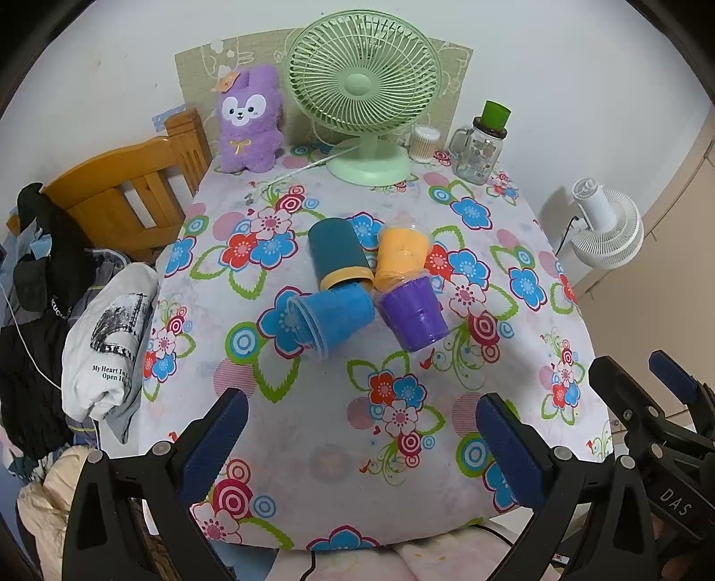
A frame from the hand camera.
depth check: point (x=334, y=148) vs point (x=156, y=217), which is farther
Answer in a sentence.
Answer: Point (x=156, y=217) lies farther out.
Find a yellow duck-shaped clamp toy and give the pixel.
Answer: I don't see any yellow duck-shaped clamp toy in this image.
From where this photo was taken, how far away is the small cotton swab jar at (x=422, y=143), in cm? Tell me briefly.
Answer: Roughly 49.1 centimetres.
what is distance of the purple cup at (x=416, y=315) to the camera
Answer in cm. Tell me briefly.
Answer: Somewhere near 29.4 centimetres.
Locate the wooden chair and estimate the distance from the camera (cm).
Answer: (x=157, y=195), 52.6 centimetres
Point to an orange cup, then give the depth in cm.
Answer: (x=402, y=255), 32.7 centimetres
